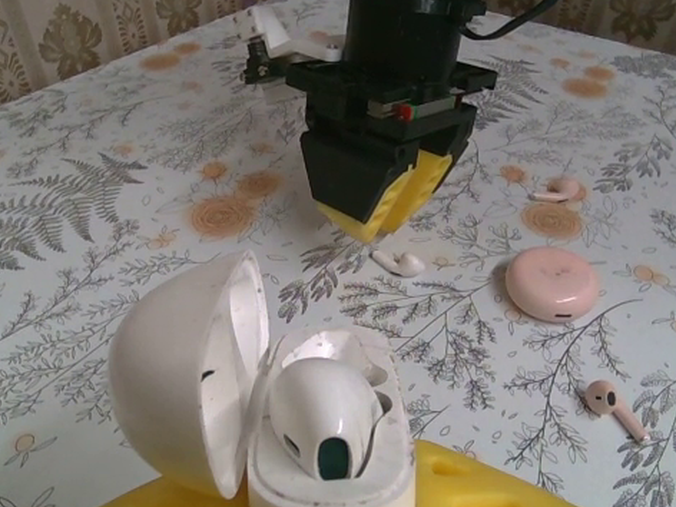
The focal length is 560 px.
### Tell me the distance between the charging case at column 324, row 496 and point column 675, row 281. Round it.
around 34 cm

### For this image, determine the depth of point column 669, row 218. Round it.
around 38 cm

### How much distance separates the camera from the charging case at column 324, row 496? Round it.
around 6 cm

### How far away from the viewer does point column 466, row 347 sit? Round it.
around 29 cm

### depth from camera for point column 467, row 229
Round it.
around 37 cm

